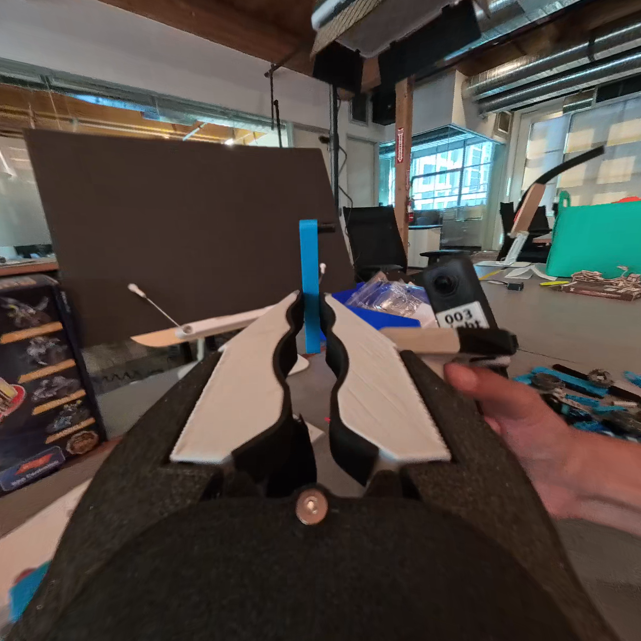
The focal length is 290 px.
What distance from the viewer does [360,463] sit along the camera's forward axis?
0.072m

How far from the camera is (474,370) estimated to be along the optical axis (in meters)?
0.181

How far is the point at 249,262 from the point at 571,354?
0.611 m

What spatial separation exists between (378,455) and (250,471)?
3.0 centimetres

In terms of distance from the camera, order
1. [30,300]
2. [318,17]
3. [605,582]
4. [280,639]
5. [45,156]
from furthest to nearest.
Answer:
1. [318,17]
2. [45,156]
3. [30,300]
4. [605,582]
5. [280,639]

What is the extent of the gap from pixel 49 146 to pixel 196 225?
0.189 metres

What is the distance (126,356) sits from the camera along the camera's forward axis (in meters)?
2.383

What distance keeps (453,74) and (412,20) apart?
5.495 meters

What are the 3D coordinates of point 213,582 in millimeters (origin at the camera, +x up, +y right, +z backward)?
(-39, -16, -42)

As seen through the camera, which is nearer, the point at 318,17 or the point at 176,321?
the point at 176,321

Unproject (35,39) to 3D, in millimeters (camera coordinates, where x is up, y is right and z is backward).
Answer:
(2437, -2469, -2430)

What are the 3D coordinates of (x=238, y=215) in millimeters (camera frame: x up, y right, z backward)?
(172, -134, -461)

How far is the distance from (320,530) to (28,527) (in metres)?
0.376

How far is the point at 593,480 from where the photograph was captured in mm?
189

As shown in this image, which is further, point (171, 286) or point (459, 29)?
point (459, 29)

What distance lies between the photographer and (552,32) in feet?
12.487

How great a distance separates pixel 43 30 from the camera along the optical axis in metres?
2.446

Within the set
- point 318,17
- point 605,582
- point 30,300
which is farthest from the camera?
point 318,17

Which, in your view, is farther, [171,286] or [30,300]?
[171,286]

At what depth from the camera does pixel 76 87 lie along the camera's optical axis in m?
2.826

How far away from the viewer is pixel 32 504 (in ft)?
0.972

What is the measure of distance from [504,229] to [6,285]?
3440 mm

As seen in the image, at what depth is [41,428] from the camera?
319 mm
